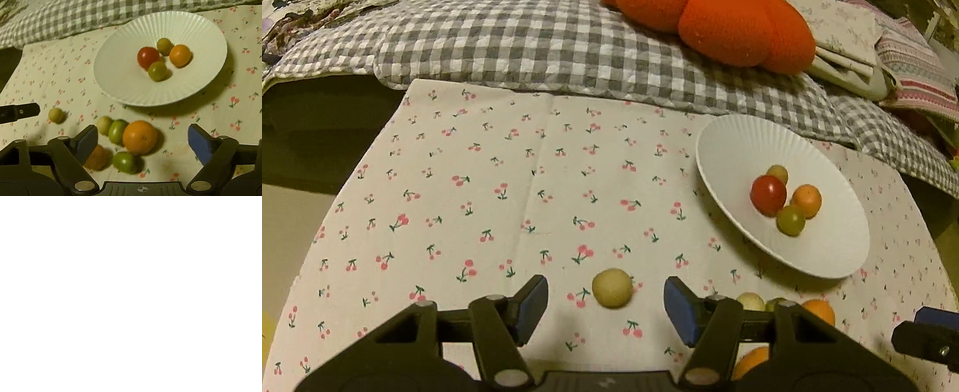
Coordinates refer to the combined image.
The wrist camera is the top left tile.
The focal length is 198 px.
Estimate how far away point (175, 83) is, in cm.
27.8
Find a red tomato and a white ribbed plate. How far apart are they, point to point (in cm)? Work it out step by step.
Red tomato: at (148, 56), depth ~ 31.0 cm
White ribbed plate: at (199, 30), depth ~ 32.0 cm
Difference across the image ~ 9.9 cm
Depth difference = 32.0 - 31.0 = 1.0 cm
Straight-line distance = sqrt(difference across the image**2 + depth difference**2) = sqrt(9.9**2 + 1.0**2) = 10.0 cm
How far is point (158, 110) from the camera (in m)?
0.274
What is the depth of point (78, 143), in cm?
9.6
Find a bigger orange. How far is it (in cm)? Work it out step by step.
Position in the image: (140, 138)
Edge pixels: (127, 126), (152, 149)
Size in pixels = sqrt((152 - 127)**2 + (149 - 126)**2) = 34 px
Real size ~ 4.1 cm
Distance from the camera = focal length * real size / size in pixels = 198 * 4.1 / 34 = 23.9 cm
